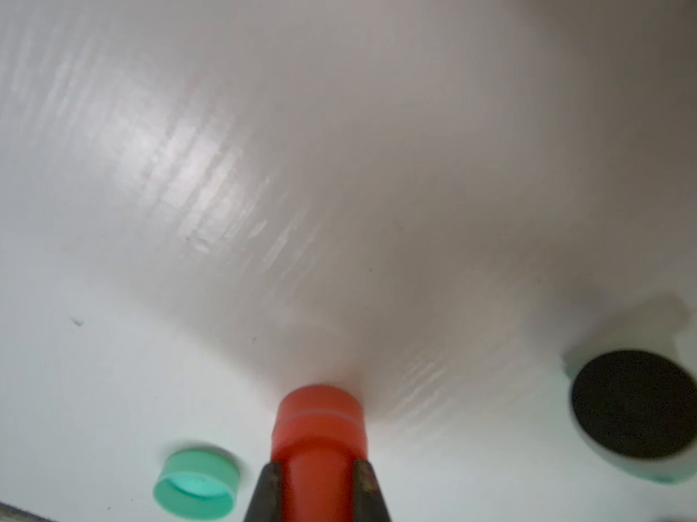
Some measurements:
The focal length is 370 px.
Estimate the distance from the camera to the white table @ <121, 241>.
A: 74 mm
B: 140 mm
A
Give me the depth of the red stamp @ <319, 428>.
A: 169 mm
B: 86 mm
B
what is distance between the white table @ <121, 241> and the red stamp @ <319, 428>
A: 94 mm
B: 59 mm
C: 37 mm
B
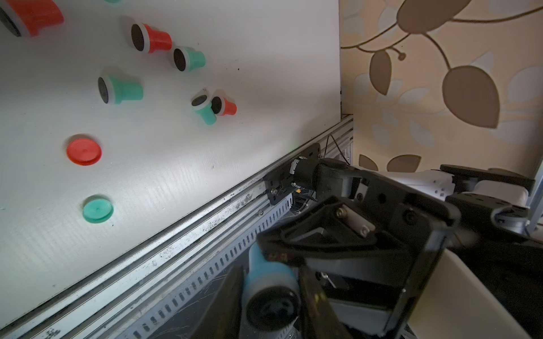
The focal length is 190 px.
Estimate the distance from the camera to the blue stamp @ <271, 282>.
A: 46 mm
B: 76 mm
C: 127 mm
B
Give me the depth of the spot at pixel <386, 207>.
A: 237 mm
B: 73 mm
C: 132 mm
D: 41 mm
C
what is distance between the spot at pixel <382, 182> and the blue stamp @ <271, 282>
A: 222 mm
B: 110 mm
C: 908 mm
D: 449 mm
B
